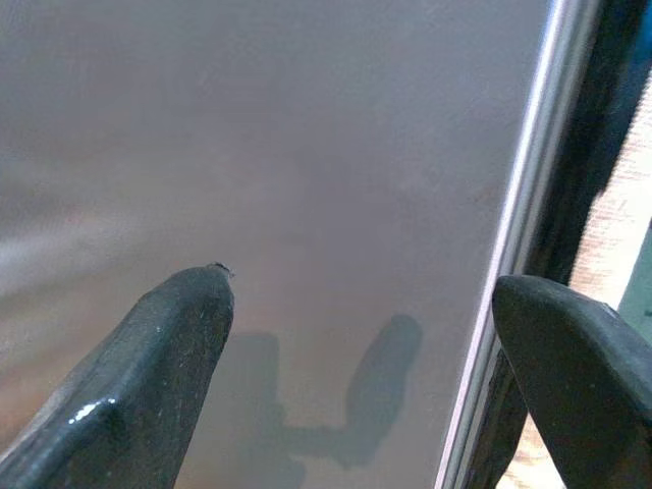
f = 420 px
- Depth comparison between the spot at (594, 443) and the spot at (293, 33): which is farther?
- The spot at (293, 33).
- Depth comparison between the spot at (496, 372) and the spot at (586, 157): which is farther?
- The spot at (496, 372).
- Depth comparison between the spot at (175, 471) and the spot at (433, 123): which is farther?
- The spot at (433, 123).
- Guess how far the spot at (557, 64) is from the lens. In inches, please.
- About 4.7 inches.
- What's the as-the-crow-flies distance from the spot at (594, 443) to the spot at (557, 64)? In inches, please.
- About 4.0 inches.
